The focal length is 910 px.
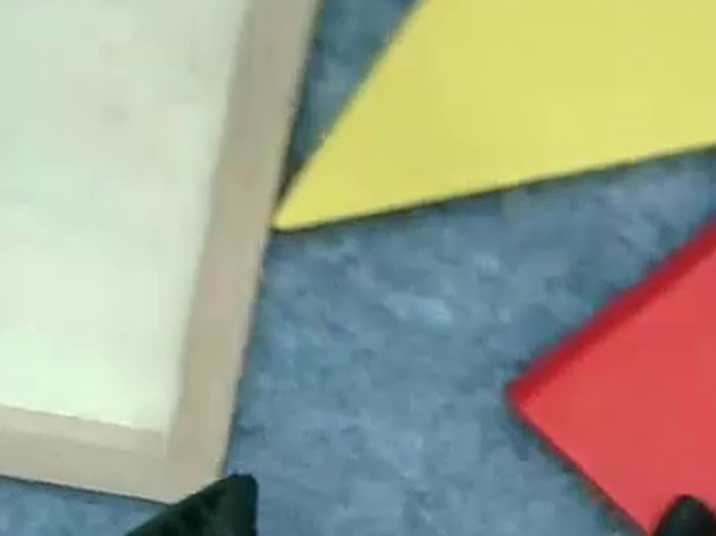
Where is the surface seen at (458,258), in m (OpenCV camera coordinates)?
(0.017, -0.001, 0.154)

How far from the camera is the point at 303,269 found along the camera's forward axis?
0.504 feet

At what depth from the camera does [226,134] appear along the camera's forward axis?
0.448 feet

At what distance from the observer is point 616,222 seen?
0.499ft

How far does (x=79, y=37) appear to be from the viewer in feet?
0.452

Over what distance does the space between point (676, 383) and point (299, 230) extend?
2.64 inches

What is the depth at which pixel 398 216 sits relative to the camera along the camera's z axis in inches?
5.94

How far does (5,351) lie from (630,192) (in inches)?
4.28

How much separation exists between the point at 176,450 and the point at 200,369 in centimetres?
1.7

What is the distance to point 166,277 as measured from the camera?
0.496 ft

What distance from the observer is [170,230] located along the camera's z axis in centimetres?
14.8

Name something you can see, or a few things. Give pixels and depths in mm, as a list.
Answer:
- yellow triangle (595,31): 134 mm
- red triangle (706,363): 150 mm

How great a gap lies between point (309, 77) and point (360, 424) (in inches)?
2.45

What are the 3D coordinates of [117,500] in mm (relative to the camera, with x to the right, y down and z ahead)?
(-46, 45, 170)

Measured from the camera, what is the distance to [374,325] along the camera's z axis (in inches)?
6.18

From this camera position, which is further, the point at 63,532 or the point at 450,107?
the point at 63,532
